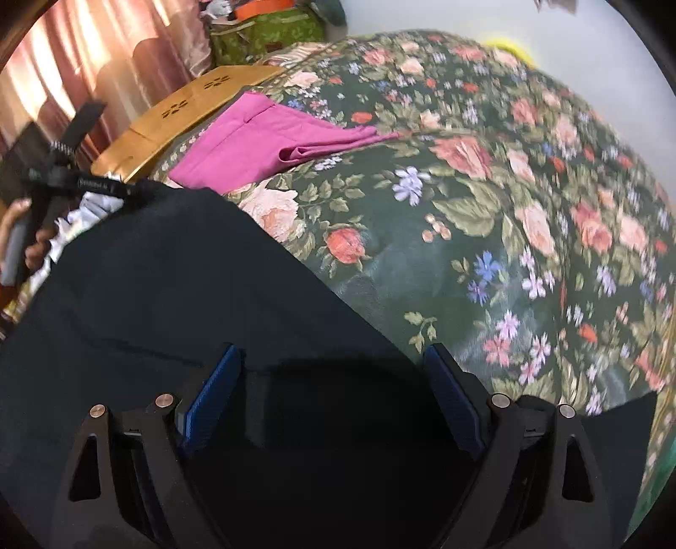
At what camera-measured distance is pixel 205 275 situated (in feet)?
0.435

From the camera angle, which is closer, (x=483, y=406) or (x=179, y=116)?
(x=483, y=406)

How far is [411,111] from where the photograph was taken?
0.296 metres

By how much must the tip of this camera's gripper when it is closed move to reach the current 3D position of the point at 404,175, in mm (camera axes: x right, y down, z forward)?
(40, -94, 5)

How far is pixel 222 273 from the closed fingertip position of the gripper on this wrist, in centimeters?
7.1

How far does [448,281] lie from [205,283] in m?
0.124

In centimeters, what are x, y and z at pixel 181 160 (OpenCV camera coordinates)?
(-20.1, -16.1, 28.6)

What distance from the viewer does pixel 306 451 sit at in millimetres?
92

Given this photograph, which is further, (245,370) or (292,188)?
(292,188)

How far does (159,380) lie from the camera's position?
0.356 ft

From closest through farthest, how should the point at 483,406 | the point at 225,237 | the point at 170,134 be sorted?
the point at 483,406 → the point at 225,237 → the point at 170,134

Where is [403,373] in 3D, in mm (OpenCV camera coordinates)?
(32, 41, 107)

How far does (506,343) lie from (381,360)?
0.064 m

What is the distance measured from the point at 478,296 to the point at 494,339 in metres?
0.023

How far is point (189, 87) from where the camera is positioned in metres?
0.521

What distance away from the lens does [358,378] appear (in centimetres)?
10.8

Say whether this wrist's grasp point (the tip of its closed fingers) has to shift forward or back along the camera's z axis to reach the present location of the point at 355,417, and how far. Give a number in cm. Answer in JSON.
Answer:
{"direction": "back", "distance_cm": 2.9}

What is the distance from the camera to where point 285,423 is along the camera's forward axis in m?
0.099

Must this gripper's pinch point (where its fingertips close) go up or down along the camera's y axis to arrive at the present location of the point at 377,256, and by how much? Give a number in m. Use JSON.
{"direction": "up", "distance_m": 0.048}

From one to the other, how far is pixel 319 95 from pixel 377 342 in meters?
0.361

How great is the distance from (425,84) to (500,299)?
0.361 metres

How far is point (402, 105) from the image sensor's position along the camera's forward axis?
11.76 inches

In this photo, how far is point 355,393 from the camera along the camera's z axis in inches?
4.15

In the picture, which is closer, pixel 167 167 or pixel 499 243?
pixel 499 243

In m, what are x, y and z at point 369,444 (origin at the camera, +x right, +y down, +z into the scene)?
(0.016, 0.070, 0.094)

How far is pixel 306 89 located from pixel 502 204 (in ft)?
1.109

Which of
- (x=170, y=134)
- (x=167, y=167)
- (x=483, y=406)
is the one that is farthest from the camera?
(x=170, y=134)
